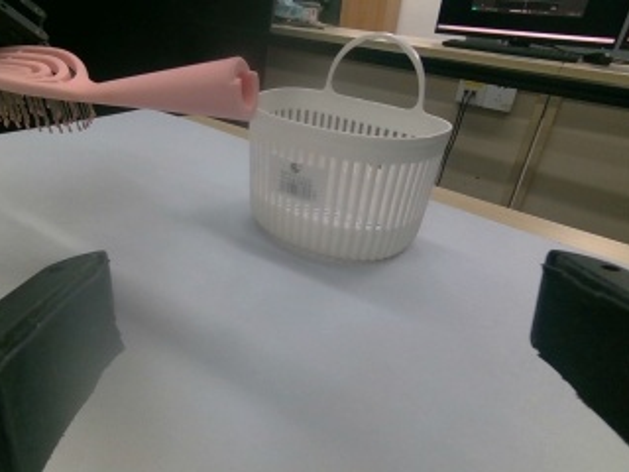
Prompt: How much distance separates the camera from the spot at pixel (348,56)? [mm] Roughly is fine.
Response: 1501

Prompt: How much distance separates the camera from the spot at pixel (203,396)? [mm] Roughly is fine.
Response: 209

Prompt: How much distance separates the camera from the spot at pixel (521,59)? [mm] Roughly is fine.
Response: 1293

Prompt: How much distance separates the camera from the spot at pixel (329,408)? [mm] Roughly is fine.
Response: 213

